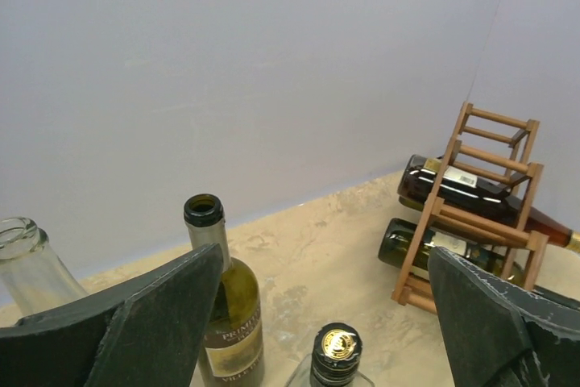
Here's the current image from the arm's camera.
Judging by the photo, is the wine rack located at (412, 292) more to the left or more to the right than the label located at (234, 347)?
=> right
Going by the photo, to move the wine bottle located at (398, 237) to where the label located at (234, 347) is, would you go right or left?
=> left
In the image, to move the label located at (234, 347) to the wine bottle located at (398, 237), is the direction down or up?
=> up
